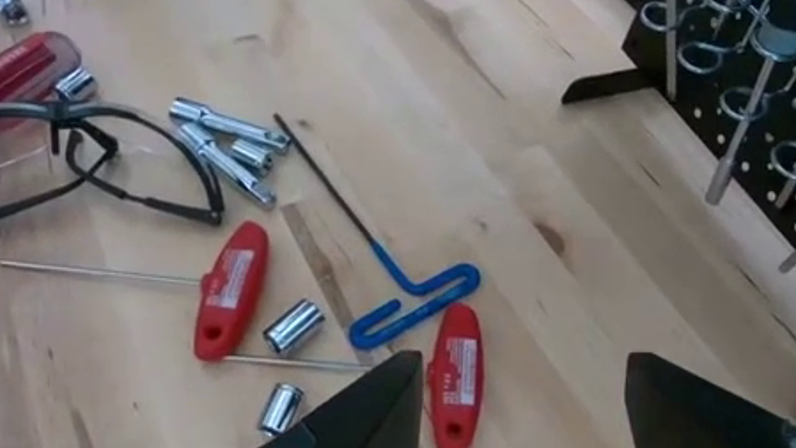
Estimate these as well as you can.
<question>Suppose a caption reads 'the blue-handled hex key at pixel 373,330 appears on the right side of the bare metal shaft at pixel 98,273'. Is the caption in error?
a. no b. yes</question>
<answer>a.</answer>
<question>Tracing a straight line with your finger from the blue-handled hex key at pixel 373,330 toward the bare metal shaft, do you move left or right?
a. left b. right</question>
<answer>a.</answer>
